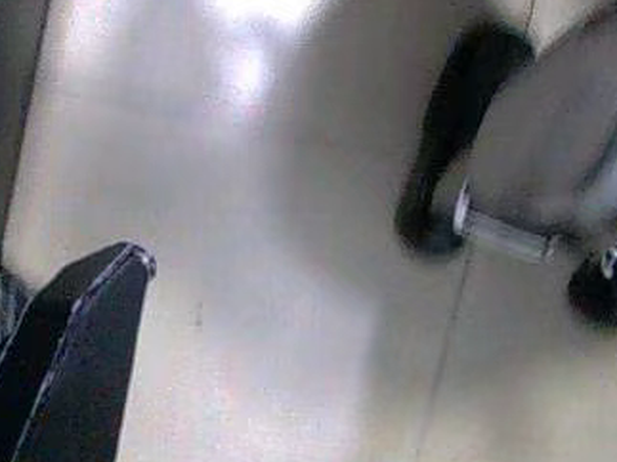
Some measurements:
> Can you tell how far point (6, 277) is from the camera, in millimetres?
620 millimetres
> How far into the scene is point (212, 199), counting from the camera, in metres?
0.620 metres
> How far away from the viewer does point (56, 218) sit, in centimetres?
61.7 centimetres
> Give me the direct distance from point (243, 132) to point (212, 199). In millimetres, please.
59 millimetres
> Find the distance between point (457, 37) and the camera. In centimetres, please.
59.6 centimetres
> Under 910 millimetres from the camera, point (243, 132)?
yes
